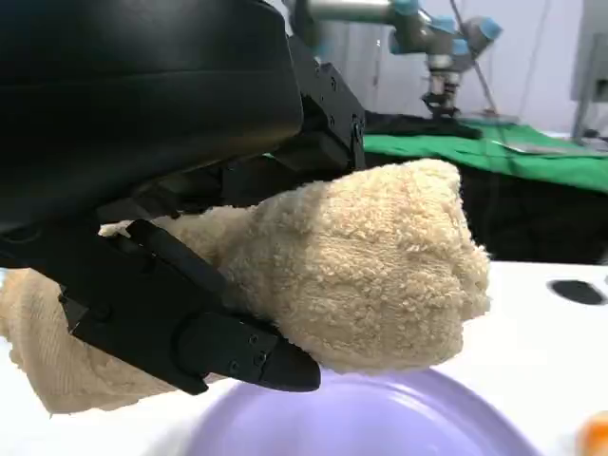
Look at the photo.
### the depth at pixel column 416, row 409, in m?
Roughly 0.262 meters from the viewpoint.

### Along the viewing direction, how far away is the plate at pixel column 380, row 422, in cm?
Depth: 25.4 centimeters.

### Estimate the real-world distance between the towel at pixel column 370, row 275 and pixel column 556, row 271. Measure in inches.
The distance is about 19.5 inches.

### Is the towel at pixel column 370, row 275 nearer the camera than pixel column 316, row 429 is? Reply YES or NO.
YES.

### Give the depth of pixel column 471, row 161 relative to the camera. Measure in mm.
That's 765 millimeters.

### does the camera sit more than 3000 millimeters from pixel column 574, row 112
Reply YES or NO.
NO.

